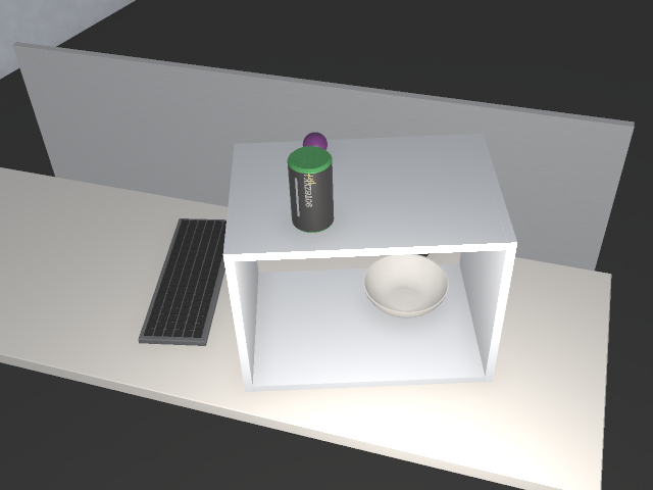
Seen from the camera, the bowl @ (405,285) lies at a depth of 1.6 m.
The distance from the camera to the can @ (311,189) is 1.1 m.
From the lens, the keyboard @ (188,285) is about 1.6 m away.
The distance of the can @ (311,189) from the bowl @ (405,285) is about 0.5 m.
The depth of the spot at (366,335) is 1.5 m.
